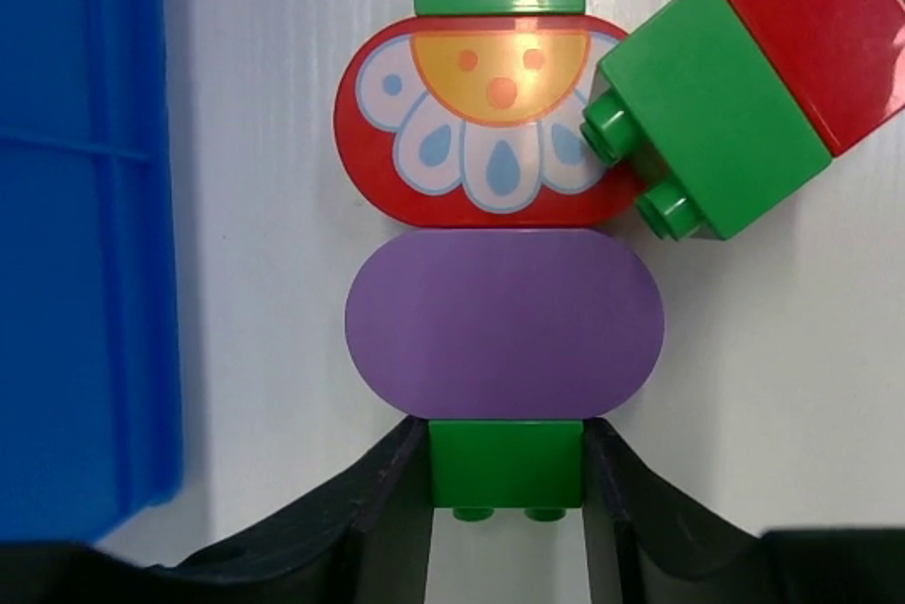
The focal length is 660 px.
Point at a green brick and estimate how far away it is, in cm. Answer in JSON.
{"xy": [695, 108], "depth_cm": 9.3}
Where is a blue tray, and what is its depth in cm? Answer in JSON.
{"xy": [86, 318], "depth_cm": 13.4}
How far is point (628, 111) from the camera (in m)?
0.10
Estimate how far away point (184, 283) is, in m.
0.16
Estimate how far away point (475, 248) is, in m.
0.13
